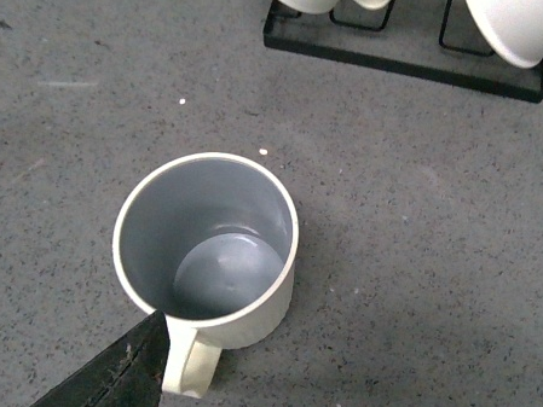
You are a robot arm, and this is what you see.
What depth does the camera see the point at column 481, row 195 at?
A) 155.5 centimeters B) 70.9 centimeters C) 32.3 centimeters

C

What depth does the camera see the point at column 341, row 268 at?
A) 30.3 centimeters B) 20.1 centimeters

A

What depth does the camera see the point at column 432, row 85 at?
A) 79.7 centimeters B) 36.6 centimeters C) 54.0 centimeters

B

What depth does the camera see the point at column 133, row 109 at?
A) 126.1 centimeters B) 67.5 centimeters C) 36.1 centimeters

C

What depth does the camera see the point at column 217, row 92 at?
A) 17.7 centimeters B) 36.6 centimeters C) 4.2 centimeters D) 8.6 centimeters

B

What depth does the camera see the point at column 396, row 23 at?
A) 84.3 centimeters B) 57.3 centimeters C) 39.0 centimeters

C

